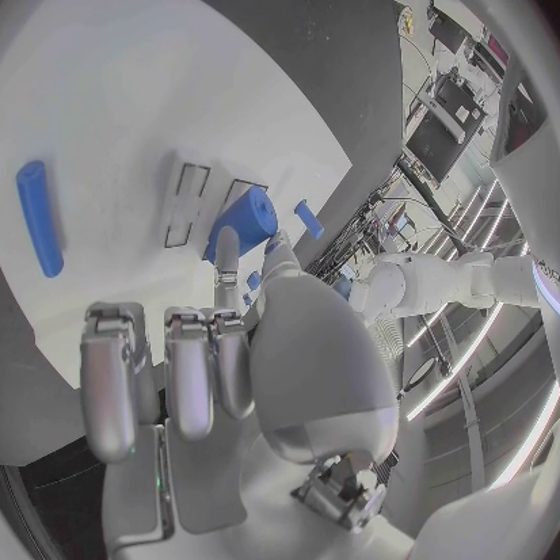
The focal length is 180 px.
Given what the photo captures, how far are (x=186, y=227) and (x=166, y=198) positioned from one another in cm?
2.6

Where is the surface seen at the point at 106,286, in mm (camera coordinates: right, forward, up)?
(-133, 101, -3)

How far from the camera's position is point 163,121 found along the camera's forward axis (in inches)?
2.69

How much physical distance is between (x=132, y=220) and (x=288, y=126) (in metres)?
0.13

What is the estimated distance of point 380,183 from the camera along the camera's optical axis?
22.07 inches

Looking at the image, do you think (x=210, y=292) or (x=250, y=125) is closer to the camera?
(x=250, y=125)

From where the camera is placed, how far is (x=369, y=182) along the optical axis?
1.477 ft

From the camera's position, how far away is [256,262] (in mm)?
273

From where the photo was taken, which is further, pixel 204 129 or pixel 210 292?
pixel 210 292

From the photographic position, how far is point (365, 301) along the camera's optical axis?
33.5cm

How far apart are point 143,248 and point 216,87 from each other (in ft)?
0.33

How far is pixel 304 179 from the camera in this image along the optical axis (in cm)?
20.7

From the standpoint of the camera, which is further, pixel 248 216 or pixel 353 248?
pixel 353 248

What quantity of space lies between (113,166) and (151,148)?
0.02 metres

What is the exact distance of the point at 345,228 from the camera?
0.65m

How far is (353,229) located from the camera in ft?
2.25

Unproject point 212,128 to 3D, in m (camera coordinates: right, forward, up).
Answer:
(-0.039, 0.091, 0.074)
